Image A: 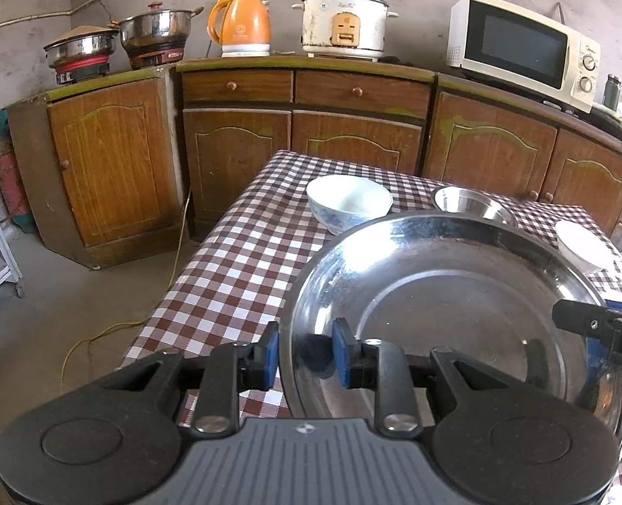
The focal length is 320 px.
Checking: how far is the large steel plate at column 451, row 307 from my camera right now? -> 18.6 cm
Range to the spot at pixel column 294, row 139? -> 88.6 cm
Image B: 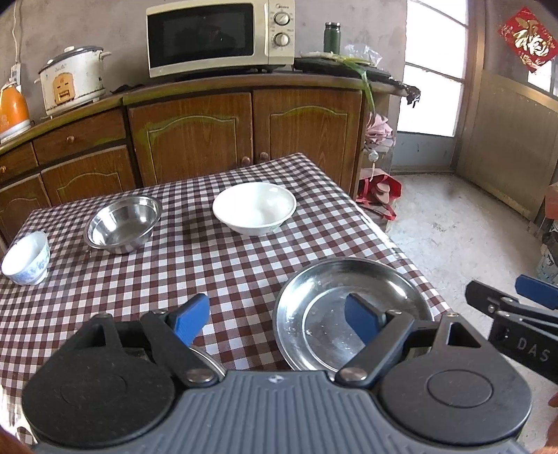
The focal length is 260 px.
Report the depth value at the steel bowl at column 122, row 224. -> 46.3 cm
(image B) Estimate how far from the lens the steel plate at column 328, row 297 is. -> 35.6 cm
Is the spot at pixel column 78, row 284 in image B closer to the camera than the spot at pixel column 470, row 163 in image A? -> yes
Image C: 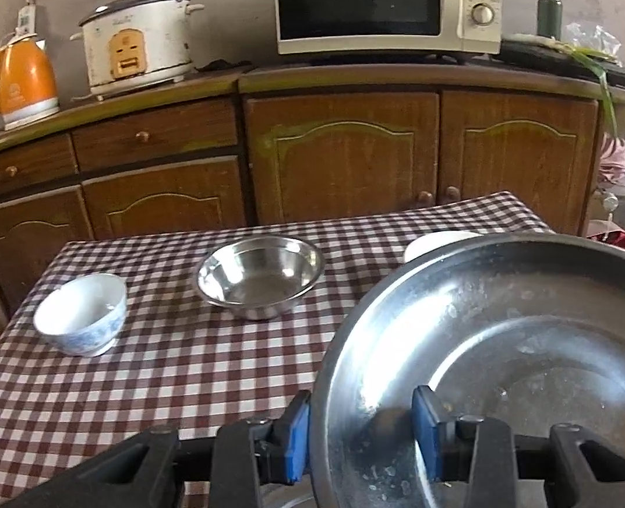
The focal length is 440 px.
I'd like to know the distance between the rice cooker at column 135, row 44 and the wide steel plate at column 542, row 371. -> 97.5 cm
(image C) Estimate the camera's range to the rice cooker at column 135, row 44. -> 82.4 cm
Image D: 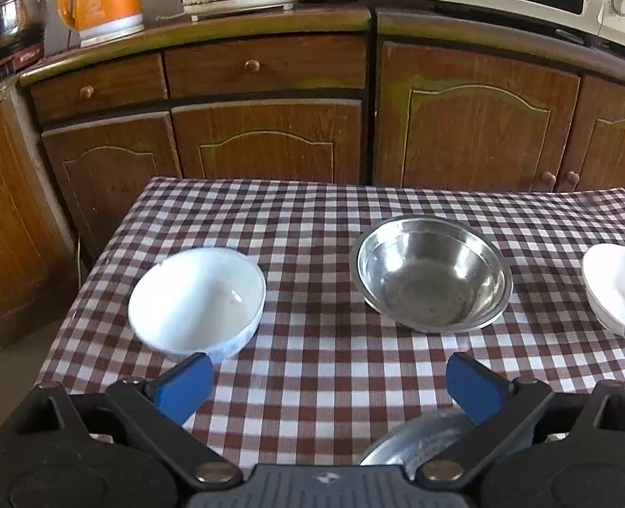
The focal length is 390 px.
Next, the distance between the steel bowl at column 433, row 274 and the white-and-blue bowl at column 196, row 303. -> 26.4 cm
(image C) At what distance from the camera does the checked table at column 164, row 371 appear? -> 45.9 cm
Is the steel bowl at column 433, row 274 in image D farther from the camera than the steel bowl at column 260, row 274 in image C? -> no
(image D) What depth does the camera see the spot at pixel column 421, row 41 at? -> 54.1 cm
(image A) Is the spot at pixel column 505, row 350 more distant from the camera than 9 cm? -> yes
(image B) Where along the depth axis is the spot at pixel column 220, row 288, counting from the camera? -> 37.0 cm
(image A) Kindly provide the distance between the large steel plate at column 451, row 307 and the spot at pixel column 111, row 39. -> 139.4 cm
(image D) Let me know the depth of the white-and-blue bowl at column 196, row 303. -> 37.8 cm
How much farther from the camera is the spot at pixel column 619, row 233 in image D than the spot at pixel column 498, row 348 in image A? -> 31.2 cm
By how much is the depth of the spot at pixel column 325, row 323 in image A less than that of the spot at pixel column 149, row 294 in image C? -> 42.5 cm
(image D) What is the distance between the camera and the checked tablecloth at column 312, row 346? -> 36.5 cm
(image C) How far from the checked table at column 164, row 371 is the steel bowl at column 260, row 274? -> 18.7 cm
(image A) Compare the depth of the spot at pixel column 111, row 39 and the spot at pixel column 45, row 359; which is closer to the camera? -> the spot at pixel column 45, row 359
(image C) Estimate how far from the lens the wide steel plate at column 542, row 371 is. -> 16.6 cm
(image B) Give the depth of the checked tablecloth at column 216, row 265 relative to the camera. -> 41.0 cm
